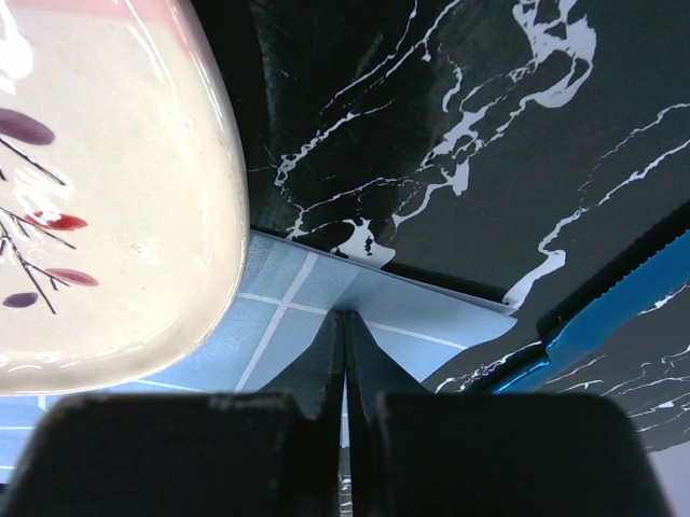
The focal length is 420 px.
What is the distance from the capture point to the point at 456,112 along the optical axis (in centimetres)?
9.1

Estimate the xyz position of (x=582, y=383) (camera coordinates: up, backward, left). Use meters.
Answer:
(-0.056, -0.194, -0.108)

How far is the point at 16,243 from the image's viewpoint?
0.109 meters

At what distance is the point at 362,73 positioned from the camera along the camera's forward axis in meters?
0.084

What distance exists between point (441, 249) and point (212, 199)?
6.5 cm

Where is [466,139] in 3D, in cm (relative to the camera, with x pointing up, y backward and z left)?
(2.8, -9.6, -2.7)

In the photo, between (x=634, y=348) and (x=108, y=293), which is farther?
(x=634, y=348)

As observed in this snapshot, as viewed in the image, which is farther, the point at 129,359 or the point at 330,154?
the point at 129,359

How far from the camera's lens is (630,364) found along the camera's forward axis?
0.592 feet

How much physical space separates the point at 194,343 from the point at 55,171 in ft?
0.204

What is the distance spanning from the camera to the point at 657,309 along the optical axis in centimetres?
14.9

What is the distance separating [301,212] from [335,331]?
0.035 meters

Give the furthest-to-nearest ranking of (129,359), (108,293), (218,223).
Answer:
(129,359), (108,293), (218,223)

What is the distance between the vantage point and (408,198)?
0.358ft

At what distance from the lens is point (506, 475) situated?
30mm

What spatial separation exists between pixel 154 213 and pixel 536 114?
91 mm

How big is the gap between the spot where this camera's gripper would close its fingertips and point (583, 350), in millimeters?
92

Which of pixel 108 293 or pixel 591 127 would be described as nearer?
pixel 591 127

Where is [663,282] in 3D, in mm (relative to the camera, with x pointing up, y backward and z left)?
(-6, -130, -98)

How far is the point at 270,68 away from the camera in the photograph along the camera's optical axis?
0.083 metres

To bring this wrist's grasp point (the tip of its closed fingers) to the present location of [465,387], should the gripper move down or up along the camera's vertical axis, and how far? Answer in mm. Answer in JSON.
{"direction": "down", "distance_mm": 38}

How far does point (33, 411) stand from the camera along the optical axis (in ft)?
0.666

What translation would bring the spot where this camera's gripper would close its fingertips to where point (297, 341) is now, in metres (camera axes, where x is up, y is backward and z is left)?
(-0.011, -0.013, 0.018)

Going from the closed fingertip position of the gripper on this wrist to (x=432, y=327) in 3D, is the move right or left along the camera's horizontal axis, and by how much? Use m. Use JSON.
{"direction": "right", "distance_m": 0.032}

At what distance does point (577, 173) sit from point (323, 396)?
0.081 m

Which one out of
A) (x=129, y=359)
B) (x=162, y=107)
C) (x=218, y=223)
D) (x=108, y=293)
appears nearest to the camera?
(x=162, y=107)

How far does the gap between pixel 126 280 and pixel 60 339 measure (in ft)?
0.160
